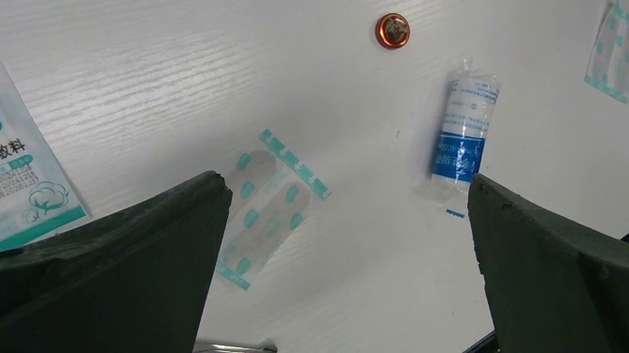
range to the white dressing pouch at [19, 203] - 8.6 in
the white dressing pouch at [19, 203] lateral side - left
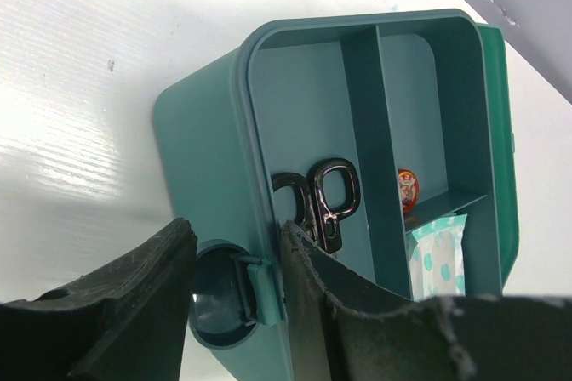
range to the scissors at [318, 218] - 7.5 in
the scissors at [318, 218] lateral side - right
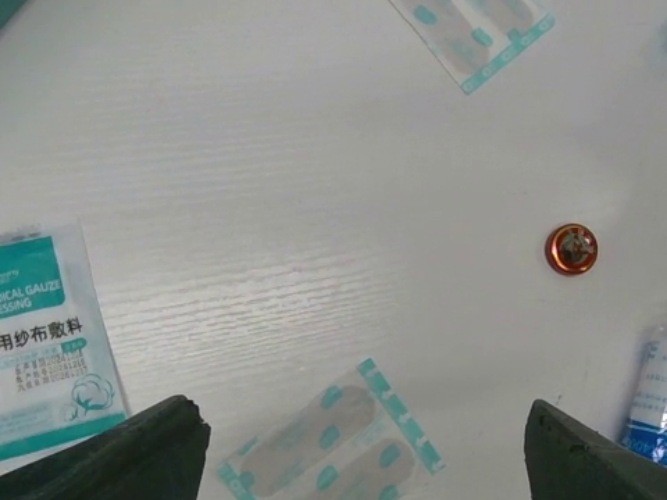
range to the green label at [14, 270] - 10.5 in
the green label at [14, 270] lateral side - left
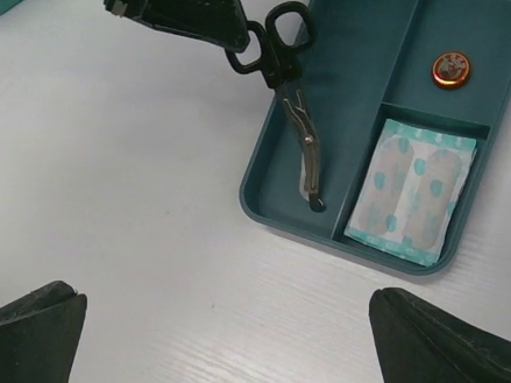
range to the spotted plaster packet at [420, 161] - 13.8 in
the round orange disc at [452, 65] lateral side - right
